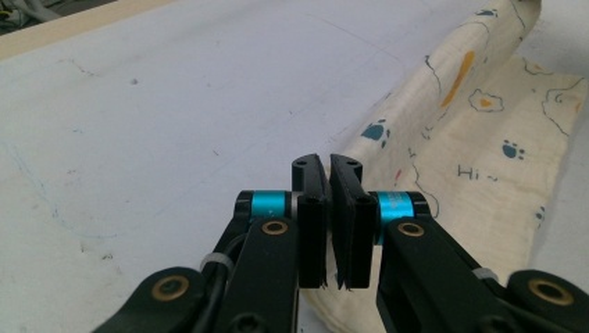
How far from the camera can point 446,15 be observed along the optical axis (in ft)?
1.148

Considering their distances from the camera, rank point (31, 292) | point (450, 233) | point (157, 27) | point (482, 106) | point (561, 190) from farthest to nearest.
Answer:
1. point (157, 27)
2. point (482, 106)
3. point (561, 190)
4. point (450, 233)
5. point (31, 292)

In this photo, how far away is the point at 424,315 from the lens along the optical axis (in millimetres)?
54

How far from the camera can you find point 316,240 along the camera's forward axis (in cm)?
8.2

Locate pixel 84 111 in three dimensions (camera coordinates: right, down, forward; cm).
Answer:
(-15.3, -4.0, 21.7)

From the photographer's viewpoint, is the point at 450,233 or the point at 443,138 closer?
the point at 450,233

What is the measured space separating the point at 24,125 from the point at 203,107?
12.0cm

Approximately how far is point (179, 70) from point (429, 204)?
0.219 meters

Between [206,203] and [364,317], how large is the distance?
0.105 meters

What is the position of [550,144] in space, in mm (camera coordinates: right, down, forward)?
(197, -17, 231)

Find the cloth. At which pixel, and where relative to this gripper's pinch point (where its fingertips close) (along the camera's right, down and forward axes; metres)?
(478, 132), offset (0.133, -0.034, 0.119)

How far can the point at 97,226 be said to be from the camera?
165 mm

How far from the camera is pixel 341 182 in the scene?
9.0 centimetres

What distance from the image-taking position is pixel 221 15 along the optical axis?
1.020ft

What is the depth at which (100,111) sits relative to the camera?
218 mm

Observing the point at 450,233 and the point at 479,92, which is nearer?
the point at 450,233

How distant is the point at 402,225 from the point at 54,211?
0.620 feet

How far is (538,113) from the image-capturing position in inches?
9.94
